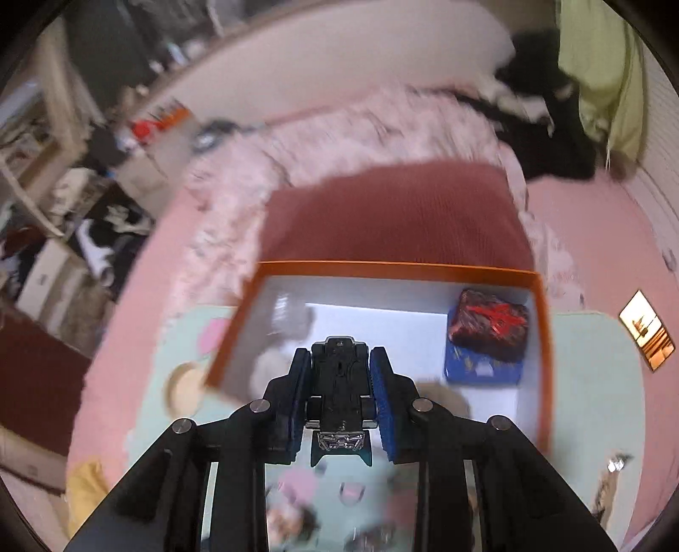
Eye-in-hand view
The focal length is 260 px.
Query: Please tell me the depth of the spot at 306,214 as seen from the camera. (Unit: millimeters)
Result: 290 millimeters
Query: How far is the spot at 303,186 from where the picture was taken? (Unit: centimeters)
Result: 35 centimeters
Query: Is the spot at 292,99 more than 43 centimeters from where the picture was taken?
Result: Yep
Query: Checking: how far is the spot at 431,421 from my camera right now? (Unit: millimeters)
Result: 67 millimeters
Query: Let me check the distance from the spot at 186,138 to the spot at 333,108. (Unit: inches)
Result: 32 inches
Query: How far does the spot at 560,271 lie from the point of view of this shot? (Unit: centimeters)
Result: 32 centimeters
